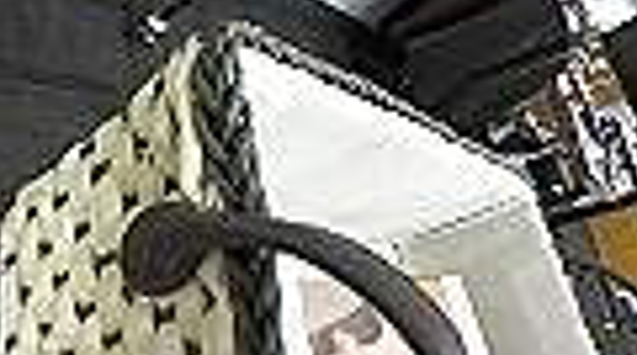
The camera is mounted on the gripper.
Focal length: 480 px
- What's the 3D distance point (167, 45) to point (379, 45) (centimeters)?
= 116.8
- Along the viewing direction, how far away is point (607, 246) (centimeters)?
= 438.7
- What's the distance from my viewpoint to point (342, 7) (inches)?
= 80.4
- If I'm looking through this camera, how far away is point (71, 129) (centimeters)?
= 112.0
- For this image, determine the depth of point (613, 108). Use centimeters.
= 218.9
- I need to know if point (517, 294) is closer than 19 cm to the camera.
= no
